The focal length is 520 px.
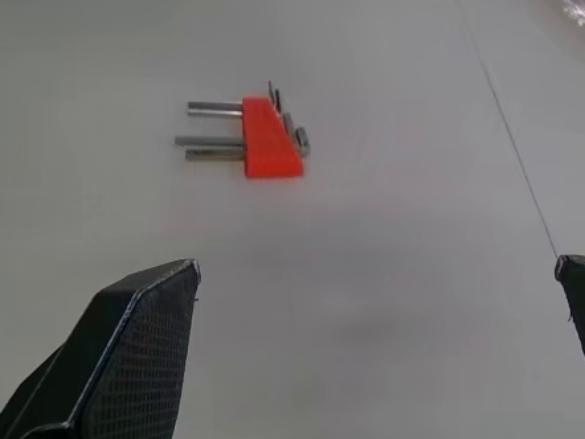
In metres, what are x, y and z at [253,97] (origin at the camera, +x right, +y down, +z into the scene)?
(-0.022, -0.070, 0.304)

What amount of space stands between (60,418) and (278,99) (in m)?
0.266

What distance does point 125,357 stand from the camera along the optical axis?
68 mm

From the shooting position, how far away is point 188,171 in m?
0.265

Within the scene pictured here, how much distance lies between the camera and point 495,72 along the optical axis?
0.422 meters

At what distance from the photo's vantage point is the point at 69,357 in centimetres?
6.5

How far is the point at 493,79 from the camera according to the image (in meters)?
0.416

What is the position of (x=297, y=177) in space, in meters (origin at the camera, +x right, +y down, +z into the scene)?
(0.003, -0.022, 0.288)

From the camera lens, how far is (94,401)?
0.198ft

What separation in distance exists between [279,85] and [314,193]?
0.075m

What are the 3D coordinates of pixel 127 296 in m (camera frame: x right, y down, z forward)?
(-0.024, 0.011, 0.075)

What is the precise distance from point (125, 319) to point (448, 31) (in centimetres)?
41.7

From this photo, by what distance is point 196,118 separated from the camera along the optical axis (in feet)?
0.925

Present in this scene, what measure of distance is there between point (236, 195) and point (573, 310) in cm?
19.3

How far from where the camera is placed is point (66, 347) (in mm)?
67

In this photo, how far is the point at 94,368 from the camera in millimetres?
63
